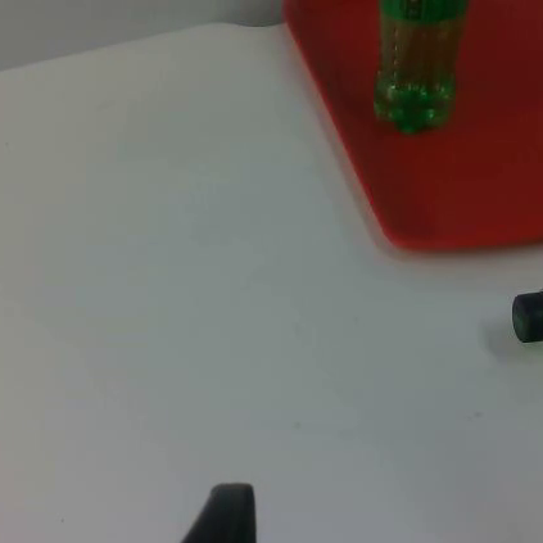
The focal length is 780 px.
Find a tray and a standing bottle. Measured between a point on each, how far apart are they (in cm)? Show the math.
Tray: at (528, 191), depth ≈ 57.0 cm
Standing bottle: at (416, 76), depth ≈ 58.3 cm
Gap across the image ≈ 11.7 cm
Depth gap = 58.3 − 57.0 = 1.3 cm
Distance = √(gap across the image² + depth gap²) = √(11.7² + 1.3²) = 11.8 cm
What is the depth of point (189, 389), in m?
0.480
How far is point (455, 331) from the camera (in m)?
0.497
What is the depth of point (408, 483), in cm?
43.3
